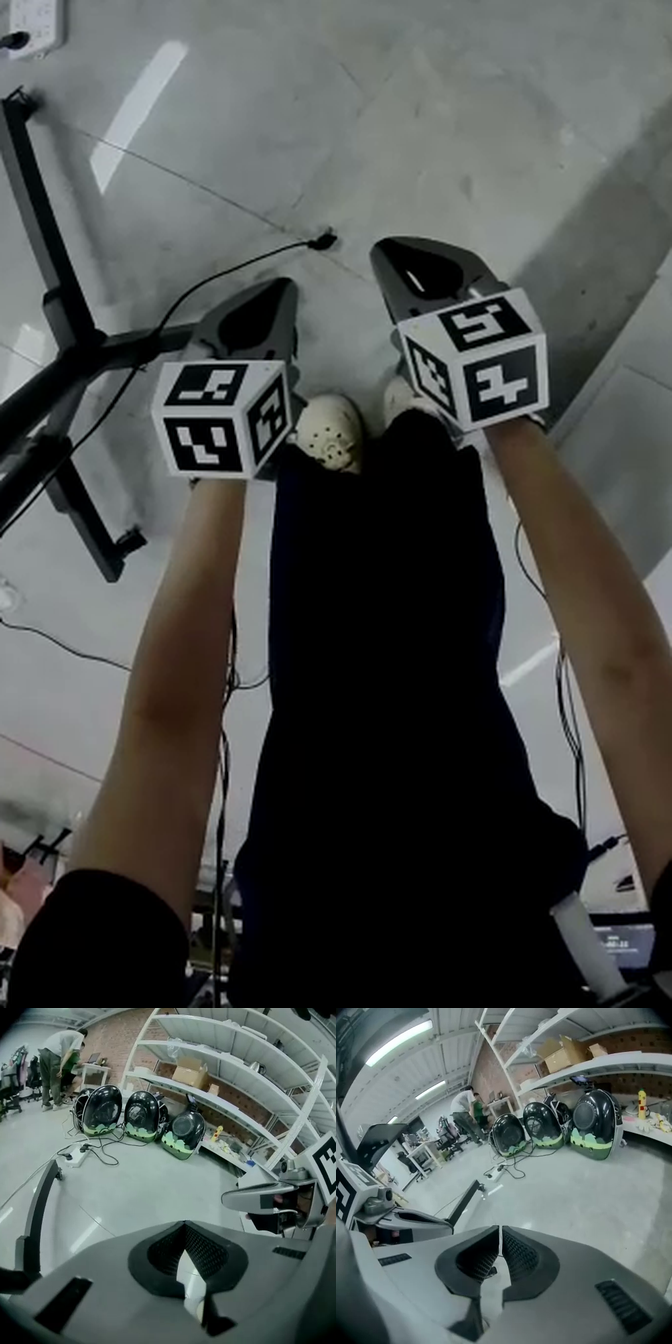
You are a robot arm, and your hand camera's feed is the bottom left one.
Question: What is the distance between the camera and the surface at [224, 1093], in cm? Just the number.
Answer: 105.7

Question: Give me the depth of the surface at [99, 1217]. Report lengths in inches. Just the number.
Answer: 13.6

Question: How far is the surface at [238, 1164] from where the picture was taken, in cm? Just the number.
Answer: 93.0

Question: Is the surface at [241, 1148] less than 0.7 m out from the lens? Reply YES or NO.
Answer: NO

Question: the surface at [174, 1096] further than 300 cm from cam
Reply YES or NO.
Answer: NO

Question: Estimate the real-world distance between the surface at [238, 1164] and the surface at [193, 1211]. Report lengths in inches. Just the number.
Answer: 32.9

